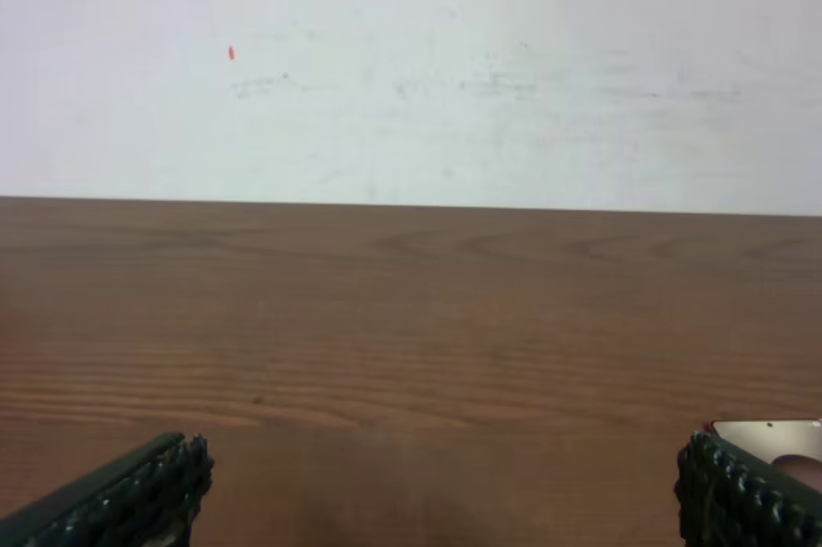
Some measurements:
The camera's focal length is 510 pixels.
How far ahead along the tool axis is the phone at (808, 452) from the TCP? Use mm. Close to 157 millimetres.
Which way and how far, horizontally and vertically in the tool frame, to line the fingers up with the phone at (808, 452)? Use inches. Shift 9 inches right and 6 inches down.
